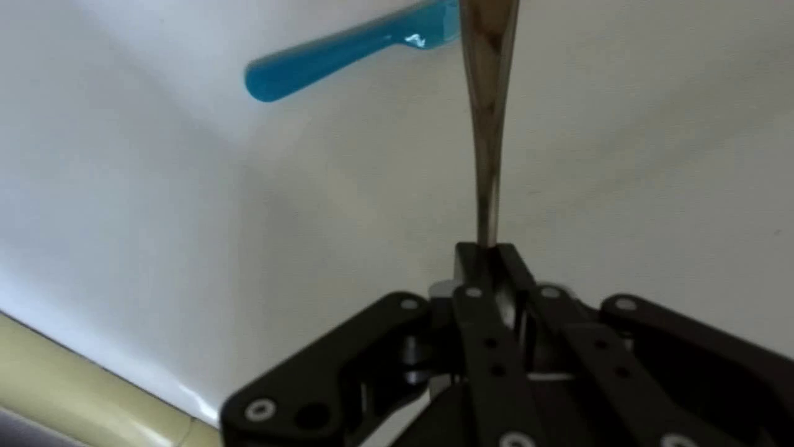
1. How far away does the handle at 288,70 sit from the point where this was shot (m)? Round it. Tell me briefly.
Seen from the camera, the handle at 288,70 lies at a depth of 0.26 meters.
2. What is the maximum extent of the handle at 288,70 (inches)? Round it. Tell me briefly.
The overall length of the handle at 288,70 works out to 4 inches.
